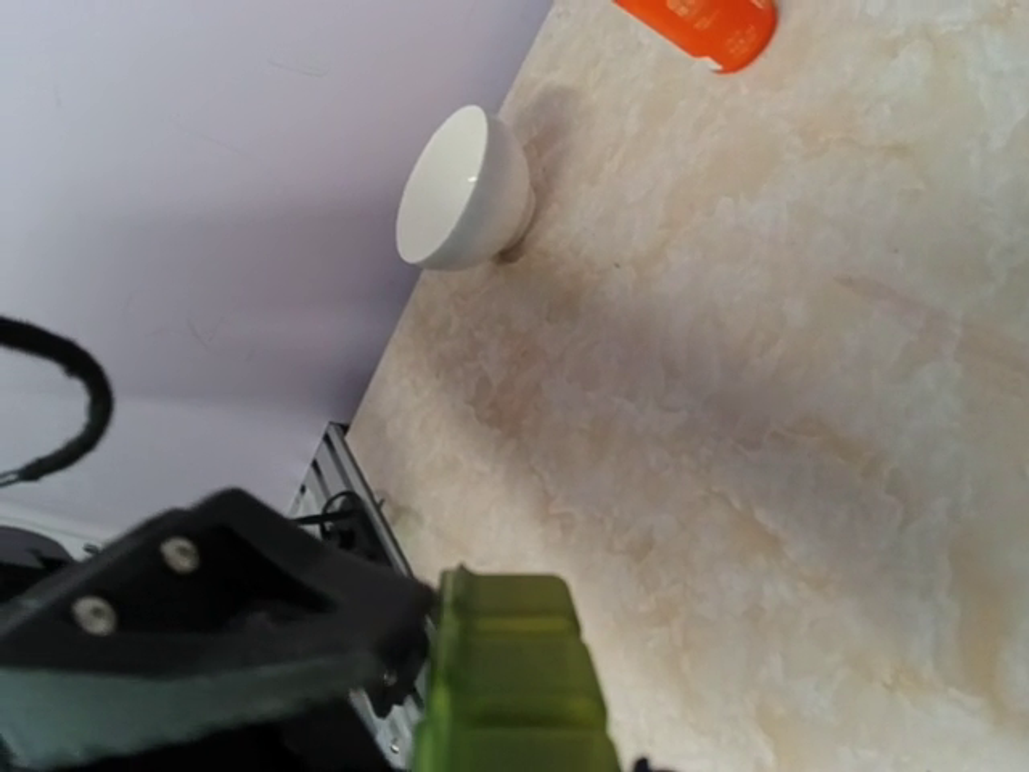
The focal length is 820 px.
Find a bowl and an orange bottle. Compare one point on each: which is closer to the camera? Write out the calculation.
Bowl: pixel (470, 201), depth ~ 51.8 cm
Orange bottle: pixel (727, 32), depth ~ 40.7 cm
Compare the depths: 40.7 < 51.8
Closer: orange bottle
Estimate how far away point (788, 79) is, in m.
0.40
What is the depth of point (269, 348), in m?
0.73
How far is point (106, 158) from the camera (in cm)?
60.7
